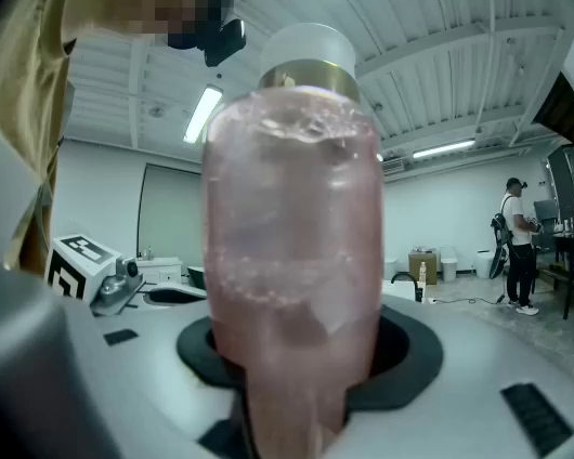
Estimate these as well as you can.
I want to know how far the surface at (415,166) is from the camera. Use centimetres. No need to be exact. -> roughly 303 centimetres
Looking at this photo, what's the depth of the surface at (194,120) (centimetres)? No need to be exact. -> roughly 159 centimetres
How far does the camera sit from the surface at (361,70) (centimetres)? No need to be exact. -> roughly 107 centimetres
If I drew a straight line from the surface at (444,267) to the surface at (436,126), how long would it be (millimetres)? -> roughly 2763 millimetres
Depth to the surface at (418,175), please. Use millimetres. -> roughly 3063 millimetres
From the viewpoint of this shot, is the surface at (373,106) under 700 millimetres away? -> nope
